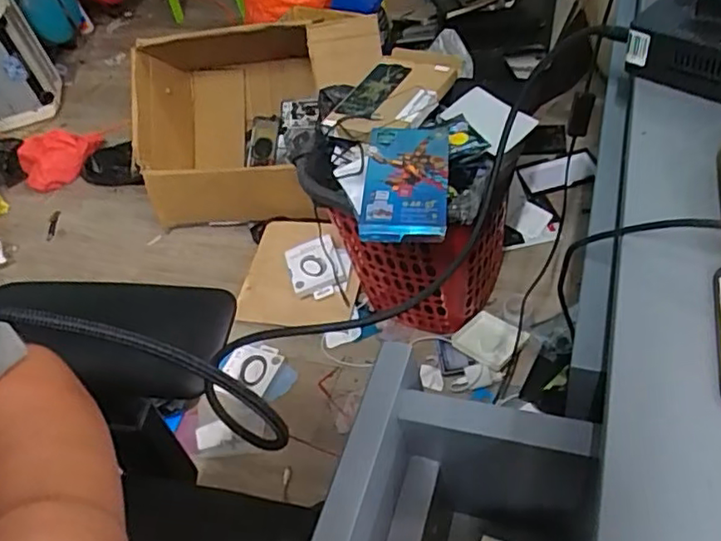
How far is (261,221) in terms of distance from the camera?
4.619 ft

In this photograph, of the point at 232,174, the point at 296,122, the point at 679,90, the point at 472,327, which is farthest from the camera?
the point at 296,122

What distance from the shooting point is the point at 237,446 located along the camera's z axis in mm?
1082

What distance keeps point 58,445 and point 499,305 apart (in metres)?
0.959

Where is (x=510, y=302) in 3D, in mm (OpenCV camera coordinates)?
(274, 59, 1108)

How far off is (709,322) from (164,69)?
1.457 metres

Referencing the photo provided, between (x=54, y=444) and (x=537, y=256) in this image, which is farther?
(x=537, y=256)

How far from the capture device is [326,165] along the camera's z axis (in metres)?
0.973

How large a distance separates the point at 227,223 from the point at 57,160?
585 millimetres

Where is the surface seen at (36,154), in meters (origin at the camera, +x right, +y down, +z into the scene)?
(-0.877, -0.317, 1.693)

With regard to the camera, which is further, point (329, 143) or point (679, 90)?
point (329, 143)

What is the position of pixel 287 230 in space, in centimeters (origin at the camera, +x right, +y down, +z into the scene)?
(-16.2, -9.0, 138.3)

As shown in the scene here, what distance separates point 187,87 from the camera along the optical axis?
1462mm

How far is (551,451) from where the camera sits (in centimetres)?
28.4

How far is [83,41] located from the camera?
2361 millimetres

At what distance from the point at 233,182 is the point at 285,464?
0.635 metres

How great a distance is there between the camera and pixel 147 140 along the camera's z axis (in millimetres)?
1416

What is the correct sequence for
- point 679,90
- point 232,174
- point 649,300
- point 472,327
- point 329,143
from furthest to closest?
point 232,174 → point 472,327 → point 329,143 → point 679,90 → point 649,300

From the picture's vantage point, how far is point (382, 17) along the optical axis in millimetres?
1622

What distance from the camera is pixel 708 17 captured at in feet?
1.078

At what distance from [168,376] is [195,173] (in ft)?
3.406

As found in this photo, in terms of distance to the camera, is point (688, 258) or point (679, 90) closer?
point (688, 258)

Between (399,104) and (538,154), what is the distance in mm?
519
